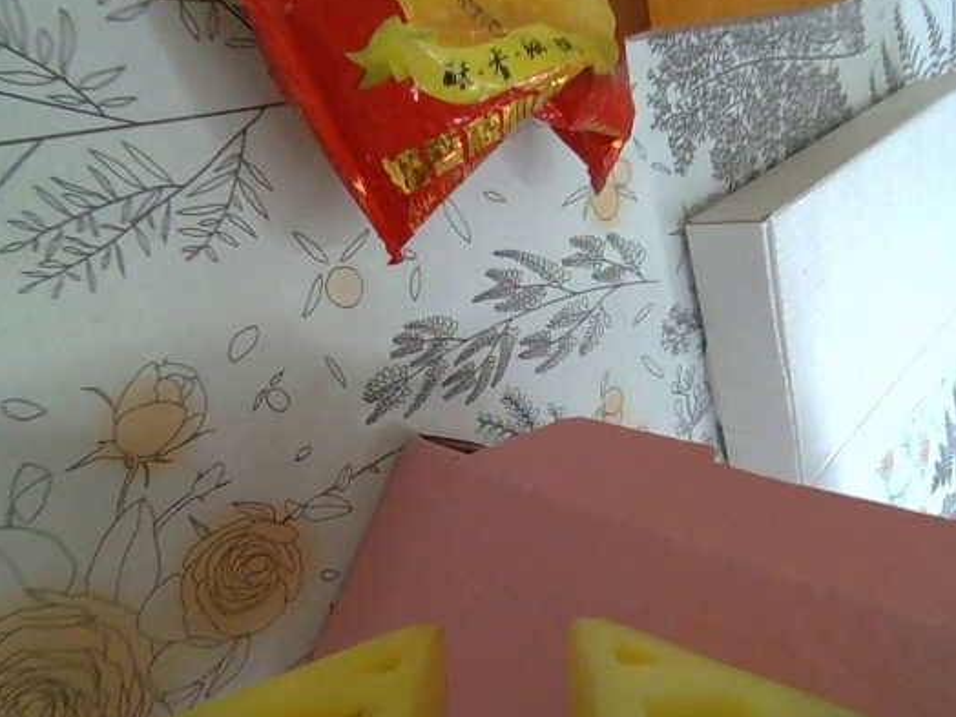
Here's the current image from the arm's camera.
sideways and up-down TCP shift to the paper box seen at column 920, row 623: right 0.046 m, then up 0.014 m
left-right and up-down from the tool axis to the red wrapper: left 0.019 m, then up 0.057 m
the red wrapper distance along gripper axis: 0.065 m
